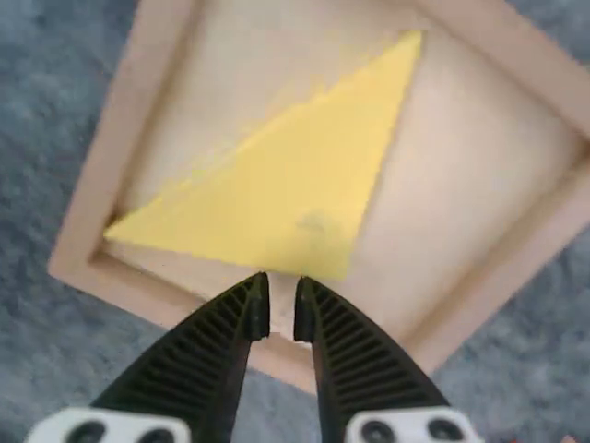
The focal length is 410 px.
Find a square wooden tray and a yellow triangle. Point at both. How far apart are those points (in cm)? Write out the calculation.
Square wooden tray: at (482, 193), depth ≈ 11.4 cm
Yellow triangle: at (283, 207), depth ≈ 11.6 cm
Difference in the image plane ≈ 5.5 cm
Depth difference = 11.6 - 11.4 = 0.2 cm
Distance = √(difference in the image plane² + depth difference²) = √(5.5² + 0.2²) = 5.5 cm
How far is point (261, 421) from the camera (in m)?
0.161
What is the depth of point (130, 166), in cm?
10.8
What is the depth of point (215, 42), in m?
0.097
